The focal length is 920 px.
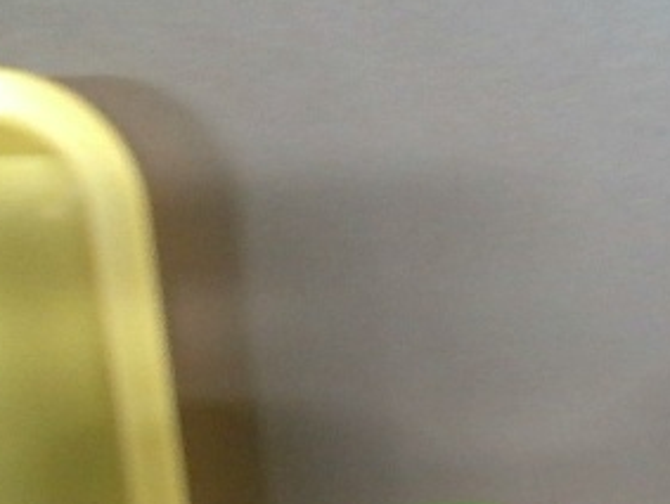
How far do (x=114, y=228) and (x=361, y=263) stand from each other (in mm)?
69

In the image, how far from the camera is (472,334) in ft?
0.905

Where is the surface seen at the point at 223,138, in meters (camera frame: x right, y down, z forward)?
(-0.031, -0.032, 0.278)

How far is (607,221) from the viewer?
0.263m

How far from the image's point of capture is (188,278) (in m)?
0.288

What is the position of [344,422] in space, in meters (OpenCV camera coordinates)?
(0.003, 0.053, 0.288)

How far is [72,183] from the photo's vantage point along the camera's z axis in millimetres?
284

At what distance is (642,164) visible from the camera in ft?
0.849

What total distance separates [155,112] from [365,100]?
0.198 feet

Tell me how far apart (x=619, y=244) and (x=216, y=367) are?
0.421ft

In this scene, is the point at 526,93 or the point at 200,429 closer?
the point at 526,93

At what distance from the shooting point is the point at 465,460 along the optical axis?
0.283 meters

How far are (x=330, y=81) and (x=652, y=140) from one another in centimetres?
9.3

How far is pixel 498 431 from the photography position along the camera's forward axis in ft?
0.918

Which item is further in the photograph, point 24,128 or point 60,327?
point 60,327

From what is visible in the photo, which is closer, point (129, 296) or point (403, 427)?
point (129, 296)

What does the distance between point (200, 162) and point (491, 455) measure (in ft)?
0.408

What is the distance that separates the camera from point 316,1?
0.877 feet

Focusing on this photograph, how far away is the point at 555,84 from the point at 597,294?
0.063 m

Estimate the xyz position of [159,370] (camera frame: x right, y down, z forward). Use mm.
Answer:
(-47, 33, 261)

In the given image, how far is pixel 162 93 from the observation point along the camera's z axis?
0.915ft
